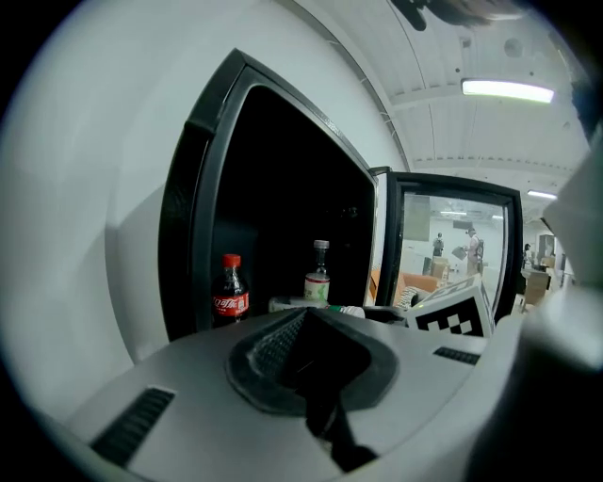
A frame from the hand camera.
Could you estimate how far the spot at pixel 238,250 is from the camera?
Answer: 15.9 in.
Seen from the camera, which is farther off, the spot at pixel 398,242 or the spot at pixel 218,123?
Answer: The spot at pixel 398,242.
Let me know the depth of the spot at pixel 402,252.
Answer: 11.6 in.
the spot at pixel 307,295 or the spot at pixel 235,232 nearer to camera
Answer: The spot at pixel 307,295.
